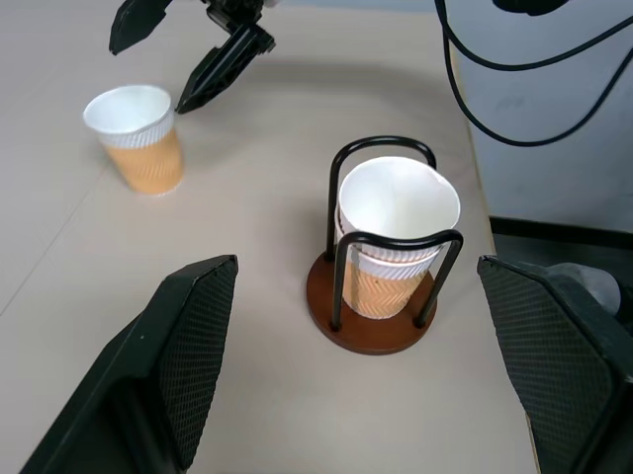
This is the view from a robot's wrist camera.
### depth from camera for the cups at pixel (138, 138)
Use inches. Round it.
13 inches

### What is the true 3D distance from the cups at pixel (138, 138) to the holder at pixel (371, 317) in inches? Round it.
10 inches

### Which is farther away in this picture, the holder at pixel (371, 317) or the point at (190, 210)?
The point at (190, 210)

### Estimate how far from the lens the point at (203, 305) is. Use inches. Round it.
3 inches

